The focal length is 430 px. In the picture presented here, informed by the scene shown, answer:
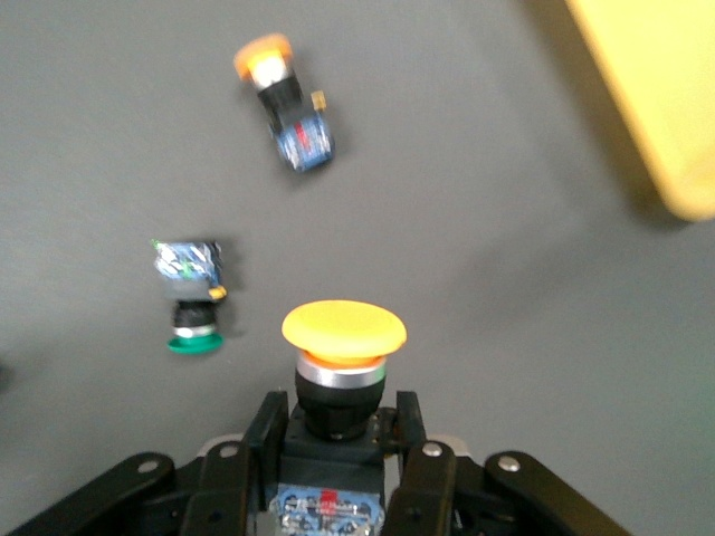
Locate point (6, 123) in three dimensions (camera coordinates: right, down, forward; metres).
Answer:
(-0.244, -0.101, 0.295)

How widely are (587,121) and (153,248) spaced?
335 mm

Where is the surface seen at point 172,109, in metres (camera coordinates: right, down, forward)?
(-0.131, -0.112, 0.300)

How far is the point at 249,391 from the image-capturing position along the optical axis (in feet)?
1.135

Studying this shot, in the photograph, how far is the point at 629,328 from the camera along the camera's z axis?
357 mm

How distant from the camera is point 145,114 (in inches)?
11.80

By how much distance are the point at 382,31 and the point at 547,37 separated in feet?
0.388

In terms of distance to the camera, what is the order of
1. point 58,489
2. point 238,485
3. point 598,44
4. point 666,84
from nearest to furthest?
1. point 238,485
2. point 598,44
3. point 666,84
4. point 58,489

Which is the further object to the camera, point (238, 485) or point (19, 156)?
point (19, 156)

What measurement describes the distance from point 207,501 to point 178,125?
0.278 m

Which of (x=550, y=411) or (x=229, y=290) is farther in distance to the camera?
(x=550, y=411)

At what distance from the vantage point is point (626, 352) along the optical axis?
0.361 metres

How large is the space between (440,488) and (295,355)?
25.5 cm

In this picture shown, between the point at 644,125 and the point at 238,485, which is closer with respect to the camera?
the point at 238,485

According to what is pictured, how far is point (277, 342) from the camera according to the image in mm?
339

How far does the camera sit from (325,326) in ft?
0.427

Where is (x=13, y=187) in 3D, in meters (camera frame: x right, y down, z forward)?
(-0.246, -0.059, 0.303)

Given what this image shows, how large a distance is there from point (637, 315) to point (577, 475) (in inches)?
6.01

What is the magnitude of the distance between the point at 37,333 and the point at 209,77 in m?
0.231

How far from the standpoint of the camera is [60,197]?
1.007 ft

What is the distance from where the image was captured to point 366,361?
0.129m

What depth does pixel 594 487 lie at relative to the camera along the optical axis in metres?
0.387

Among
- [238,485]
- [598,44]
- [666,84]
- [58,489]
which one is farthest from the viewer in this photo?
[58,489]
